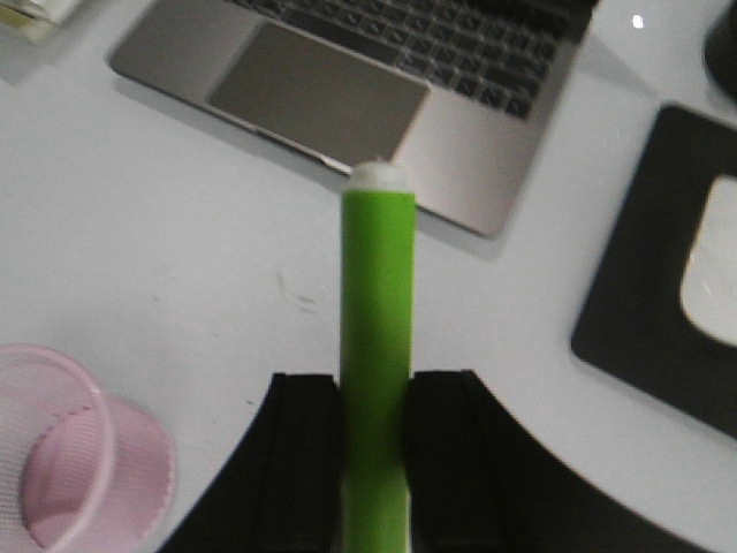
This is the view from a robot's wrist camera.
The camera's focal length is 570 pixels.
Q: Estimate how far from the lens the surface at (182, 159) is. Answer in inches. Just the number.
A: 15.5
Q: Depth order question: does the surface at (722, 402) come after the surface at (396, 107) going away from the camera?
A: No.
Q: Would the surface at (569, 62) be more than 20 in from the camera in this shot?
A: No.
